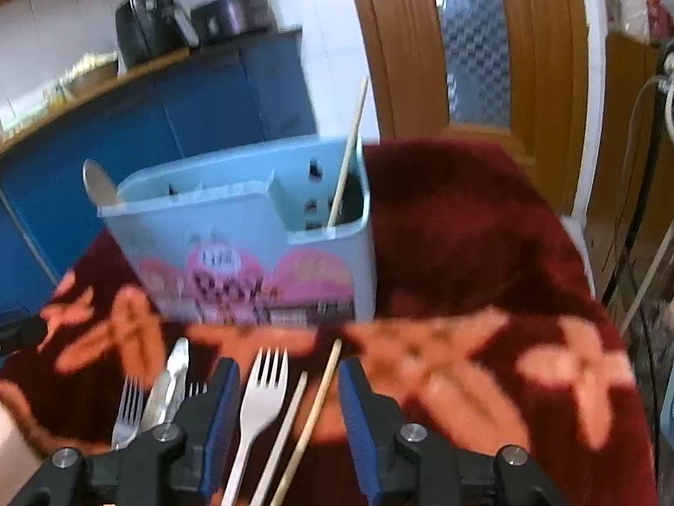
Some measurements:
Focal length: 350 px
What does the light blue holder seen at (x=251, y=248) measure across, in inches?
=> around 5.1 in
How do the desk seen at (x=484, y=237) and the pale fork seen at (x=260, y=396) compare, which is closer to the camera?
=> the pale fork
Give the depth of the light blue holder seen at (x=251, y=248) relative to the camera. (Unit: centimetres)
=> around 21.2 cm
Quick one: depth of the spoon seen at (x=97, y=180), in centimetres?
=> around 22.3 cm
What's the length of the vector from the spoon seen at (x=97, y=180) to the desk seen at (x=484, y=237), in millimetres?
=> around 311 mm
